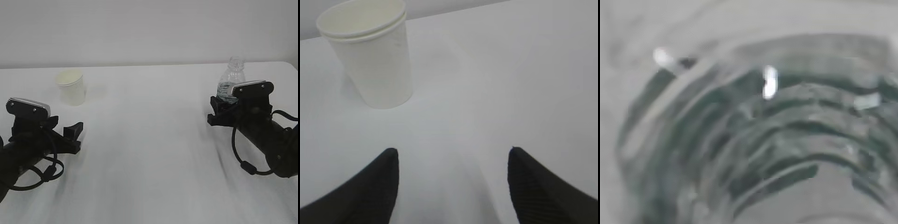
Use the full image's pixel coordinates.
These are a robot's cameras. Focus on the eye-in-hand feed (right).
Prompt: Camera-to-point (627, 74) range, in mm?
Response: 300

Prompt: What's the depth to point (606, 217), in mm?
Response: 216

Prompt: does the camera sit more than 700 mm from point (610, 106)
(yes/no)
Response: No.

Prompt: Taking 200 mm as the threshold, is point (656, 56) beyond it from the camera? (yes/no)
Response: Yes.

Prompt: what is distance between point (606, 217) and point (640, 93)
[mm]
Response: 87

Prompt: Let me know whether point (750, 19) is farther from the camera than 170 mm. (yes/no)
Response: Yes.

